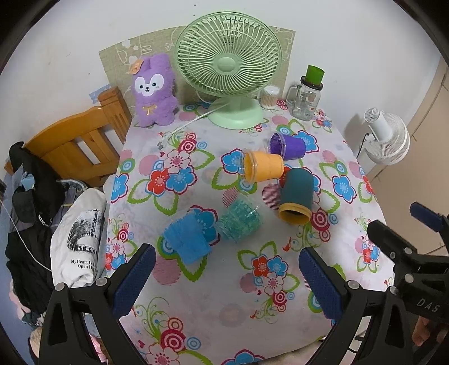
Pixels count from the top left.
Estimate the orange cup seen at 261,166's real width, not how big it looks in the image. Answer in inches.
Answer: approx. 2.4 inches
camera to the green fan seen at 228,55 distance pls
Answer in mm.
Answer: approx. 239 millimetres
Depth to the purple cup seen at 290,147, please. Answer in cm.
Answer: approx. 36.3 centimetres
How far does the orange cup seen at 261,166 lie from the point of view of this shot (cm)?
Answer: approx. 32.4 centimetres
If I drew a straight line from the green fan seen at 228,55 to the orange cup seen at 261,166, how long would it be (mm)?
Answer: approx. 228 millimetres
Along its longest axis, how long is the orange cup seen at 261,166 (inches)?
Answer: approx. 3.5 inches
